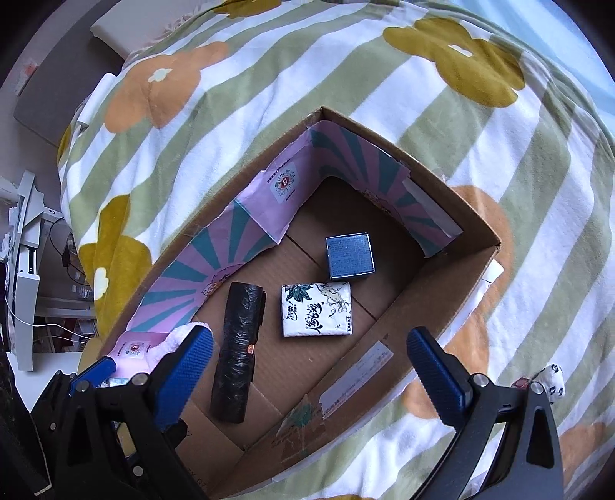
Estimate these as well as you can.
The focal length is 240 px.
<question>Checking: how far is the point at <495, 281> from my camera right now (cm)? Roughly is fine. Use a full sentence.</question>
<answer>The estimated depth of the point at <495, 281> from the camera is 18 cm.</answer>
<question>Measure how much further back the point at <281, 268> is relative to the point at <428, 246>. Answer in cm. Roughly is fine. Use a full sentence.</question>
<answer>Compared with the point at <428, 246>, the point at <281, 268> is farther from the lens by 4 cm.</answer>
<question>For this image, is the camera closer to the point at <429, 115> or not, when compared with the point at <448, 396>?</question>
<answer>no</answer>
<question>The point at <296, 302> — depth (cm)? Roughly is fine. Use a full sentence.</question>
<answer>The distance between the camera and the point at <296, 302> comes out to 20 cm.</answer>
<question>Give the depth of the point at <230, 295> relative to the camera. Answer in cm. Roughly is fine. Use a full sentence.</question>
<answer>Judging by eye, the point at <230, 295> is 21 cm from the camera.</answer>
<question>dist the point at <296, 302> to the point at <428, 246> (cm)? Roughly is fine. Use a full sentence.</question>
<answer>The point at <296, 302> and the point at <428, 246> are 12 cm apart.</answer>
